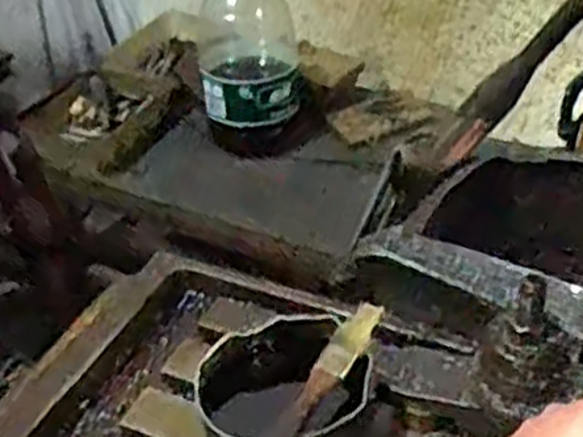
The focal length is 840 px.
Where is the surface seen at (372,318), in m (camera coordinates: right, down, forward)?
(0.051, 0.063, 0.534)

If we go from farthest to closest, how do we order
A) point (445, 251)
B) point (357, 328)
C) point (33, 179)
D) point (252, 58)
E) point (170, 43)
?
point (170, 43)
point (33, 179)
point (252, 58)
point (445, 251)
point (357, 328)

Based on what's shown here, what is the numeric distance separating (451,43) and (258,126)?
488 millimetres

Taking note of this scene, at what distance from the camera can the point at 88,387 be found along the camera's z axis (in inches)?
24.33

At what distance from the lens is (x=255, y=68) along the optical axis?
153.0cm

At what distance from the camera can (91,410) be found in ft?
2.020

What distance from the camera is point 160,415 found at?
0.576 m

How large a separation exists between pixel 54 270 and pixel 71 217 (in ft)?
0.418

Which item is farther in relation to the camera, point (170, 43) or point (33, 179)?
point (170, 43)

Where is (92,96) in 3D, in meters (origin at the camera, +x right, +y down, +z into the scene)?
(-0.379, -0.232, 1.644)

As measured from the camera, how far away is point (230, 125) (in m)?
1.526

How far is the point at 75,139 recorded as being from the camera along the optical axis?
5.358ft

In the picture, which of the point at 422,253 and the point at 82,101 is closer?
the point at 422,253

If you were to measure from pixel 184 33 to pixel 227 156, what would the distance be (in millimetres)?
475

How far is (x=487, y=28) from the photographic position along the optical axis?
1.698m

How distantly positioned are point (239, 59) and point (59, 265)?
61.2 centimetres

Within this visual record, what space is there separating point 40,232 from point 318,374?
1330mm

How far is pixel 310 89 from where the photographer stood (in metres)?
1.572

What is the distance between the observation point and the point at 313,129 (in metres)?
1.578

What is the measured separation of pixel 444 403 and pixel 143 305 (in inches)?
10.23

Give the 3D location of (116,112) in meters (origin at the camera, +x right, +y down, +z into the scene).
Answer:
(-0.338, -0.205, 1.660)

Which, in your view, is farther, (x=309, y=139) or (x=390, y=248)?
(x=309, y=139)

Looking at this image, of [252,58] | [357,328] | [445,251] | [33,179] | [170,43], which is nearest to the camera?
[357,328]
